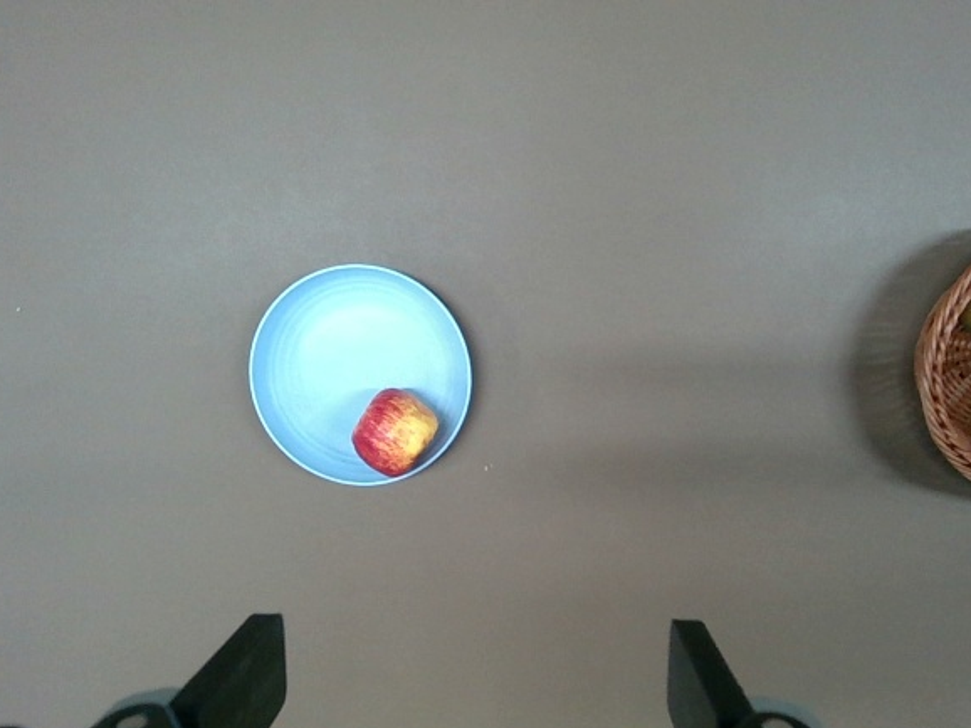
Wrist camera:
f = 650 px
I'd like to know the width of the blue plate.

19.9 cm

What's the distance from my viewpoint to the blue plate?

59.3 cm

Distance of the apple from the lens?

54.0 cm

